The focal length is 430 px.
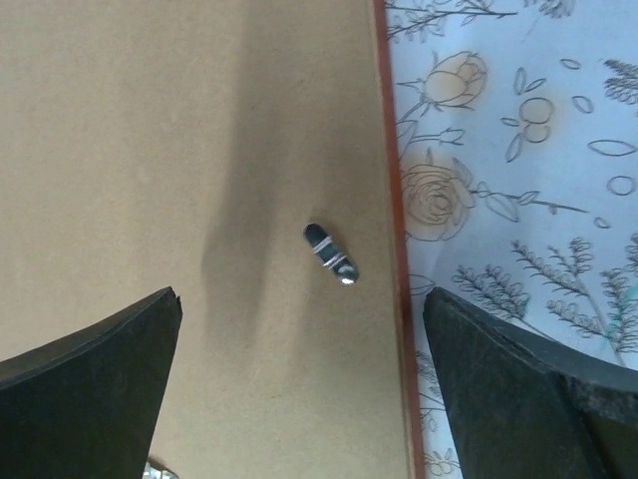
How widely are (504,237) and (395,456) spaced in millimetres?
91

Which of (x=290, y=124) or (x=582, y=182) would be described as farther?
(x=290, y=124)

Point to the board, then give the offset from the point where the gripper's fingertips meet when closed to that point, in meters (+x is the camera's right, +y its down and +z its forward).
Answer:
(76, 150), offset (-0.108, -0.062, 0.050)

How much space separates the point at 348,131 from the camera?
0.147 m

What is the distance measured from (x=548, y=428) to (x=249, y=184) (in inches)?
4.87

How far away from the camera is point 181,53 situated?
167 millimetres

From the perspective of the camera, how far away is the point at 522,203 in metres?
0.138

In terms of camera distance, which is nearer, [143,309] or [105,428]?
[105,428]

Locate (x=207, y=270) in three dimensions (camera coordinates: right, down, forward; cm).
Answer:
(-4.6, 1.3, 17.8)

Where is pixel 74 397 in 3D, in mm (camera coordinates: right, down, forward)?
(-47, 30, 80)

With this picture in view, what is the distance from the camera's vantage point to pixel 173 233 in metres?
0.182

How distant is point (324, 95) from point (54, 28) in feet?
0.460

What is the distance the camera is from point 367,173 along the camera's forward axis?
0.483ft

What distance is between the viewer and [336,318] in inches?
6.25

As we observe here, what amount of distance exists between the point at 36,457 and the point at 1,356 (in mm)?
235

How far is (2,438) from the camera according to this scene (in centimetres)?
6.1

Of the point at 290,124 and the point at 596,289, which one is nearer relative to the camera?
the point at 596,289

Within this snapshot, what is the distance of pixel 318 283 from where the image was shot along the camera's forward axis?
16.0cm
